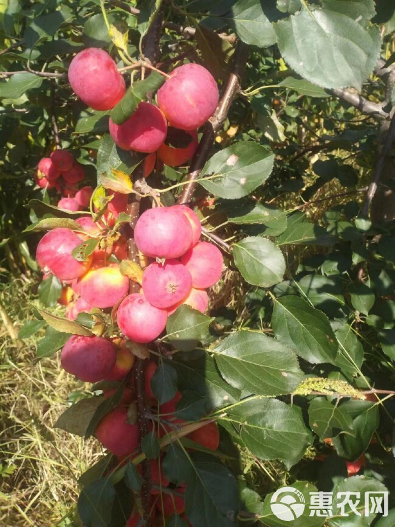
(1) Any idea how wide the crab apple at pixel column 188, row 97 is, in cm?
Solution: About 3.8 centimetres
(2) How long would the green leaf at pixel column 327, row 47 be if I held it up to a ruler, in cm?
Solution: About 6.3 centimetres
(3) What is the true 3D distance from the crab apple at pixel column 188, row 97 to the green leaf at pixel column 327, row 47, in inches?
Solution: About 3.6 inches
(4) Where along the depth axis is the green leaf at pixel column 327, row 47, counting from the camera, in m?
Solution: About 0.378 metres
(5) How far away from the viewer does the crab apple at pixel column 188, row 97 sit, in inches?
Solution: About 16.2 inches
